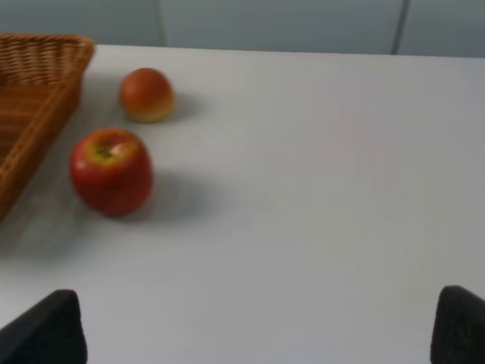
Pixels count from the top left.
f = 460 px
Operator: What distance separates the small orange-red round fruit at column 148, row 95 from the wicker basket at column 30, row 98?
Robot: 16.4 centimeters
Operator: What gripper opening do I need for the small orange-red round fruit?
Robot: 6.5 centimeters
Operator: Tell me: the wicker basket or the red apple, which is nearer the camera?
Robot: the red apple
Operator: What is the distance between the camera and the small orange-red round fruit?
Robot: 54.7 centimeters
